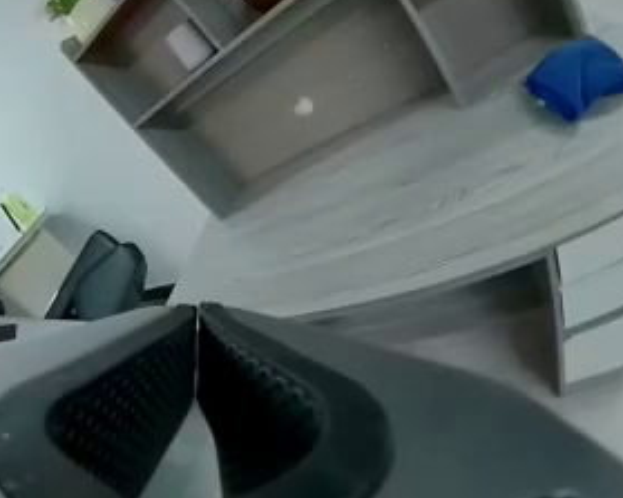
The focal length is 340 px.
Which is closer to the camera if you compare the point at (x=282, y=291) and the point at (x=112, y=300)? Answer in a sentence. The point at (x=112, y=300) is in front.
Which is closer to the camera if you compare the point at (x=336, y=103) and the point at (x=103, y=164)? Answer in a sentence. The point at (x=336, y=103) is in front.
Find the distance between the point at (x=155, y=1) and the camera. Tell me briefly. Looks like 555 mm.
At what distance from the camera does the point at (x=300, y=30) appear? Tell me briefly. Looks like 611 mm.
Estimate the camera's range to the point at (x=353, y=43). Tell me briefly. Estimated at 628 mm.
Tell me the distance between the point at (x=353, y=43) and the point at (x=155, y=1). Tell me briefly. Roughly 463 mm in a straight line.
